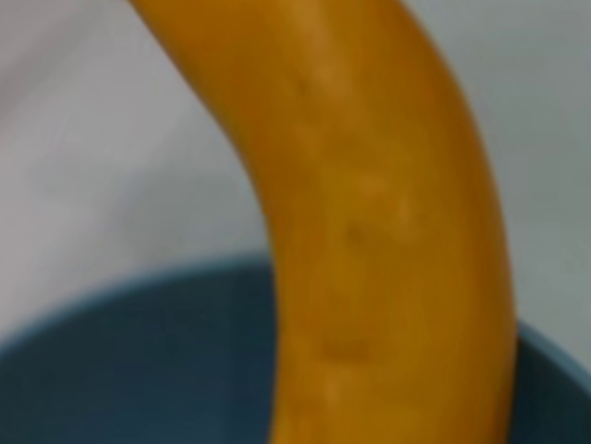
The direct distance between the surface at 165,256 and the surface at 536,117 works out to 4.3 inches.
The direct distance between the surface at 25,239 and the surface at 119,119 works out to 1.9 inches.
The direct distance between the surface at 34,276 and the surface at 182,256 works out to 1.6 inches.
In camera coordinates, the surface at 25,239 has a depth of 12.7 inches.
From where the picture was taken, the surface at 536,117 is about 12.2 inches away.
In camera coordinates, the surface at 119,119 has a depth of 13.6 inches.
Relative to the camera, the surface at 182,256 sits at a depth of 12.1 inches.
